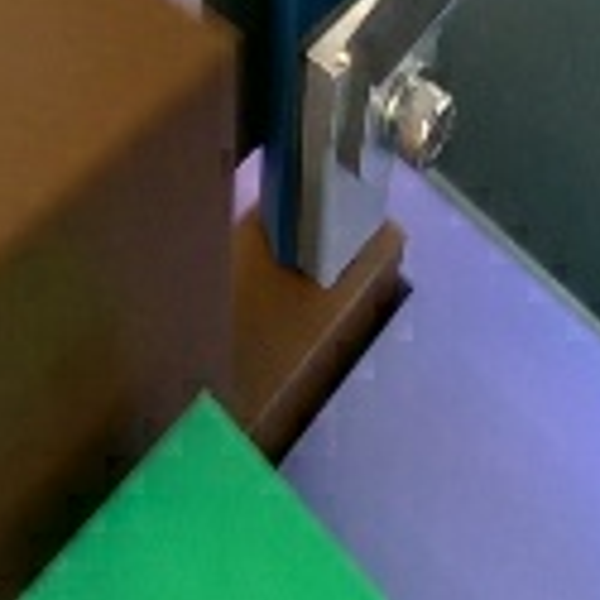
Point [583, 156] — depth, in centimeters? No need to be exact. Estimated at 25 centimeters.
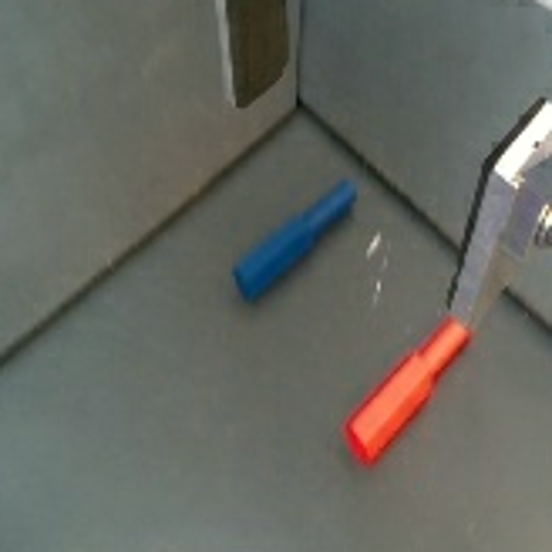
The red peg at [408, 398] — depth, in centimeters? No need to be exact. Estimated at 30 centimeters.
